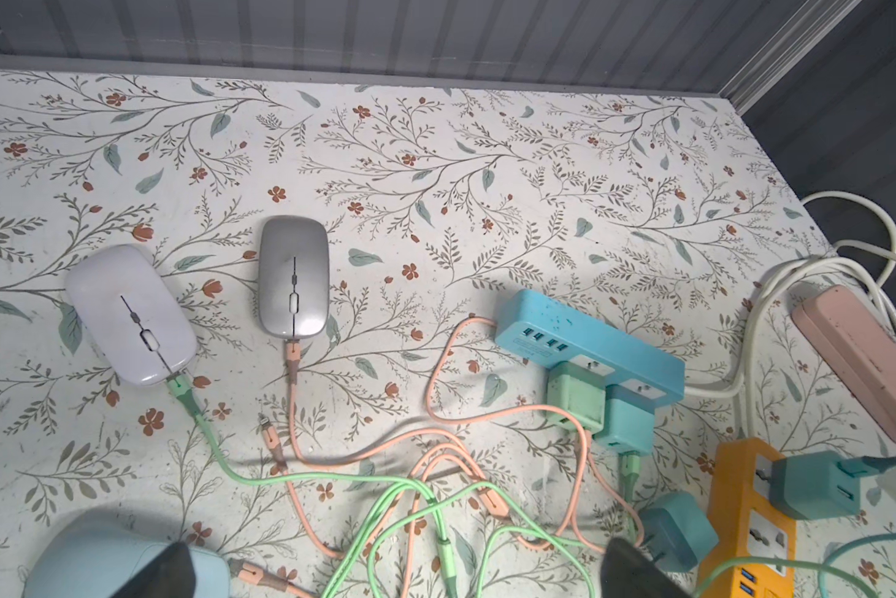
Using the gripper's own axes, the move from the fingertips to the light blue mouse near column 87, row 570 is 16.4 cm left, 12.0 cm down and 7.9 cm forward.
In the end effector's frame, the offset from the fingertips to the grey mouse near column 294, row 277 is 7.9 cm left, 2.8 cm down and 24.7 cm forward.
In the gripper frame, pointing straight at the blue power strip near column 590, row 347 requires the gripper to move down.
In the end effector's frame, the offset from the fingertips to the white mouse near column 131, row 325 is 18.3 cm left, 4.2 cm down and 19.4 cm forward.
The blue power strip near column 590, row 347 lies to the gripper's right.
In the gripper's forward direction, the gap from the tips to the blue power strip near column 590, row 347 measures 22.6 cm.
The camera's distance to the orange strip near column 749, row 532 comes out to 32.1 cm.
